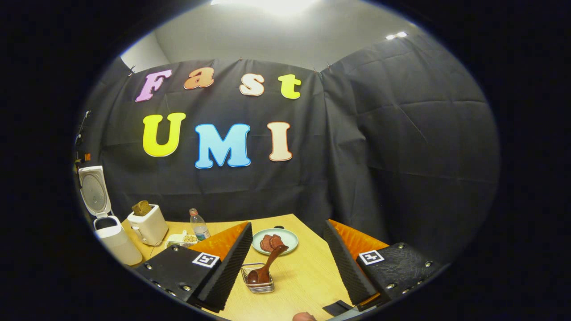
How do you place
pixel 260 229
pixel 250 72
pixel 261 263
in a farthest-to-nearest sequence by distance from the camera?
1. pixel 250 72
2. pixel 260 229
3. pixel 261 263

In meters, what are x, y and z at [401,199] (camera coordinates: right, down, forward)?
(0.598, 0.222, 0.545)

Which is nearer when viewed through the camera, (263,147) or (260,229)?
(260,229)

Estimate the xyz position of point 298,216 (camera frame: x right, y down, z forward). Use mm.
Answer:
(85, 449, 973)

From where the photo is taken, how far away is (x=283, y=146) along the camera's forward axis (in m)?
0.956

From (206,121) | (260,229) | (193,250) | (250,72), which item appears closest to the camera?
(193,250)

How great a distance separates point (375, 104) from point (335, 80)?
0.497 metres

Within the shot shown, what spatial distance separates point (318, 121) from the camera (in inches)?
40.07

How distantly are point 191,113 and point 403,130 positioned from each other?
1.234 m

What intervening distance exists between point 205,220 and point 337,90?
1421 millimetres

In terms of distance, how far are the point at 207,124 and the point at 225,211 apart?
62.0cm

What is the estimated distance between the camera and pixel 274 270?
340 millimetres

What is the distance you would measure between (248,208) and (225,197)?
0.170 metres

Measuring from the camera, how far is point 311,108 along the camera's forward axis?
1044 mm

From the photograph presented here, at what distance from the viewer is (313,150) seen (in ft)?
3.298

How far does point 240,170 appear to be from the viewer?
84.1 cm

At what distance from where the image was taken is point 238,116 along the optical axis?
83.7cm

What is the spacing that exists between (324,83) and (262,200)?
3.978 feet

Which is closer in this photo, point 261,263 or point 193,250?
point 193,250

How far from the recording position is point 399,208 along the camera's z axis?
54.5 centimetres

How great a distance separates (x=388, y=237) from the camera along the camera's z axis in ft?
1.828

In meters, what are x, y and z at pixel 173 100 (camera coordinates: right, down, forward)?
(-0.752, -0.465, 0.633)

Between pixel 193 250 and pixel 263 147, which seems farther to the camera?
pixel 263 147
